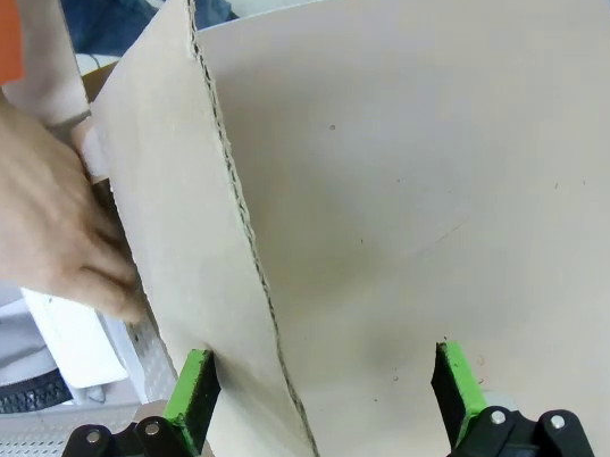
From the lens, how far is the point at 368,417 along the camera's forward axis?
1.068 feet

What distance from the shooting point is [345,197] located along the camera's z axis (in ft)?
0.965

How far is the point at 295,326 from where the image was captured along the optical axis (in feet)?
1.015

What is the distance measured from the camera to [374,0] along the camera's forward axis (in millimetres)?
271

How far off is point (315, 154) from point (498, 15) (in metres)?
0.190

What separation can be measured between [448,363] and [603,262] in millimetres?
299

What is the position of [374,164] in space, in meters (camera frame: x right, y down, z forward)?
(0.050, -0.046, 0.291)

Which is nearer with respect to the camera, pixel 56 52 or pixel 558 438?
pixel 558 438

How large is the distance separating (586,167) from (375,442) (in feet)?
1.010

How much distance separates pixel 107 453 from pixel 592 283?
390mm

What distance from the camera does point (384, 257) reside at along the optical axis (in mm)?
302

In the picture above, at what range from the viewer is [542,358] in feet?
1.059

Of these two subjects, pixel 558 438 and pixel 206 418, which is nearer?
pixel 558 438

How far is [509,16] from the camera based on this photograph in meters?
0.273

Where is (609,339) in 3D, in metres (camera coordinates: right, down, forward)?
(0.308, 0.109, 0.323)

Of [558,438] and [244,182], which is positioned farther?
[244,182]

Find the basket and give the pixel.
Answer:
[13,435]

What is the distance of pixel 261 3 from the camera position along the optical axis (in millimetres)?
1059
